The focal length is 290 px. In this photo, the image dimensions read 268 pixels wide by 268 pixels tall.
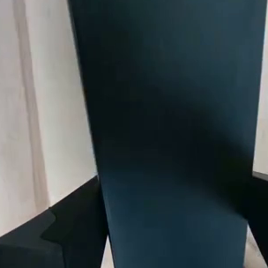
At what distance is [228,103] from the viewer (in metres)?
0.08

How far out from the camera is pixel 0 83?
0.536ft

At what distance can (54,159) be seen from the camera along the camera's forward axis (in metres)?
0.18

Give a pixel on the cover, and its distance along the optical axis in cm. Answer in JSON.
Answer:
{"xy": [170, 89], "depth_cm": 7.4}

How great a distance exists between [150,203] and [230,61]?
1.84 inches

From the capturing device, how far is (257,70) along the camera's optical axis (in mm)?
76

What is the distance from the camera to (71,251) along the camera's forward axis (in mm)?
64

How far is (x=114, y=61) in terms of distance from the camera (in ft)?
0.23

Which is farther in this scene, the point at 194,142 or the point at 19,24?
the point at 19,24

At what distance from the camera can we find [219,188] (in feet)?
0.28

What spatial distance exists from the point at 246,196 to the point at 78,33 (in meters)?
0.07

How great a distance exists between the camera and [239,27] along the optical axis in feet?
0.23

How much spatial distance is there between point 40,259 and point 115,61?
0.05 metres

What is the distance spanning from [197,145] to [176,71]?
22 millimetres

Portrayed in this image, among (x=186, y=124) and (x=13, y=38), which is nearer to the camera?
(x=186, y=124)

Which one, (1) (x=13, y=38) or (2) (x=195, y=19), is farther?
(1) (x=13, y=38)

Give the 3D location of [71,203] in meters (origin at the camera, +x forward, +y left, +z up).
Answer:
(0.076, 0.016, -0.019)

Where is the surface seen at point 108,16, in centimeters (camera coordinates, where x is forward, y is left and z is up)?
(6.6, 0.6, 2.7)
